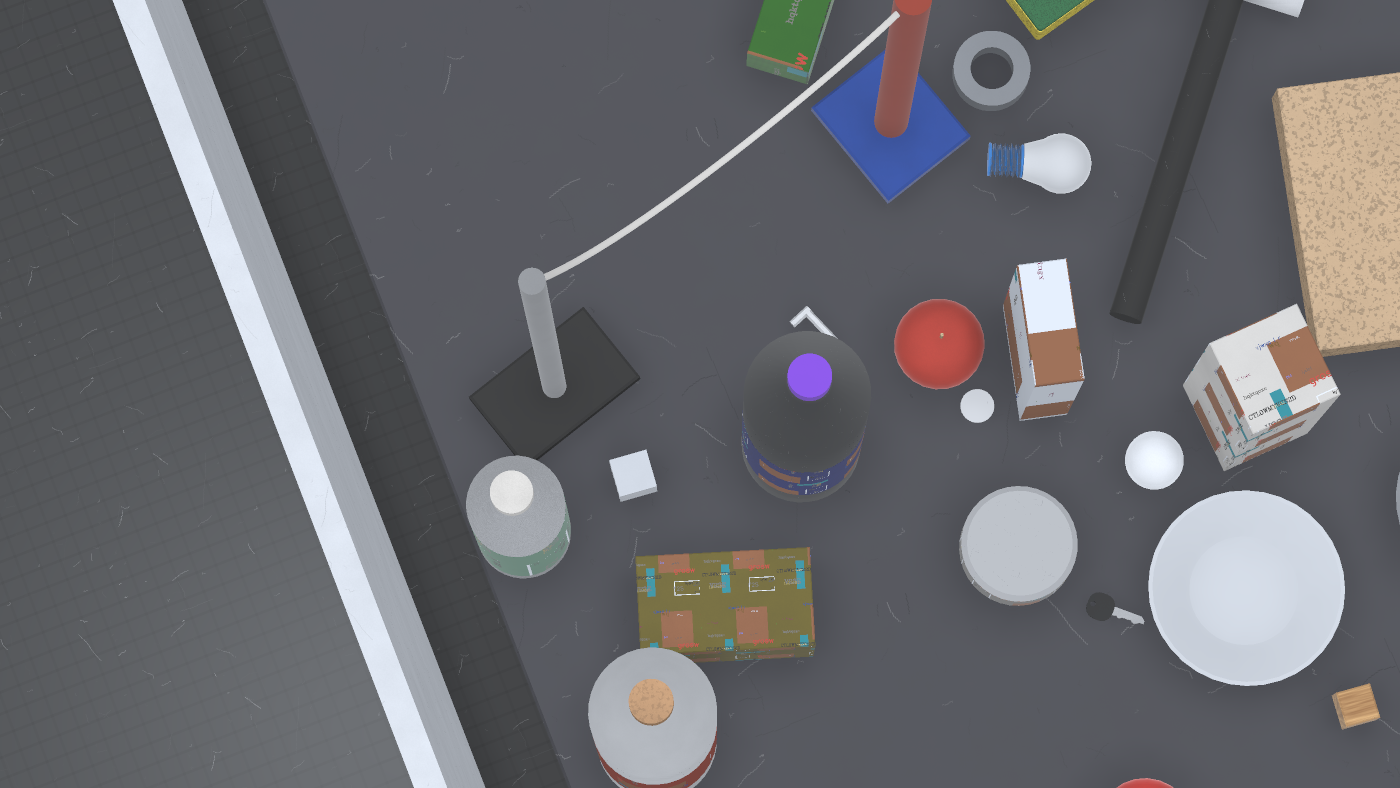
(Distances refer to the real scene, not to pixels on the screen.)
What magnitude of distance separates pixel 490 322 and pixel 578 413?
0.098m

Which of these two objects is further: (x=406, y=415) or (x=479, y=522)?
(x=406, y=415)

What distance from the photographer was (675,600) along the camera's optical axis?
10.820ft

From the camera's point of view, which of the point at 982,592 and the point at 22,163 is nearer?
the point at 982,592

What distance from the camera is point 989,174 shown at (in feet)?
11.153

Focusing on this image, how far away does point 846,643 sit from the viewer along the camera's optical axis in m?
3.370

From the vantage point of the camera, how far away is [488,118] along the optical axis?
11.262 ft

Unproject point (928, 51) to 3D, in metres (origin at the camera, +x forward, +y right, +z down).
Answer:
(3.440, 0.171, -0.257)

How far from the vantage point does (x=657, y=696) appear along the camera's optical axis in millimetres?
3052

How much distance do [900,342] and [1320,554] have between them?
0.345 metres

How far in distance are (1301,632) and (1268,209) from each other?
0.318m

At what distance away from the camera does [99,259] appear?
425.2 cm

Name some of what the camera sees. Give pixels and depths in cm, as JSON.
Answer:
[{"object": "bottle", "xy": [519, 516], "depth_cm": 319.5}, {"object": "box", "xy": [1043, 339], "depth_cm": 323.8}]

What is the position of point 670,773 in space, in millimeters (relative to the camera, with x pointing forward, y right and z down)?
(3123, -20, 258)

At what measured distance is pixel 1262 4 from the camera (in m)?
3.429

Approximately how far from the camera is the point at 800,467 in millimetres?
3208

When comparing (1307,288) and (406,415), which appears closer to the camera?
(1307,288)

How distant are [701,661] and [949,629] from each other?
0.184m
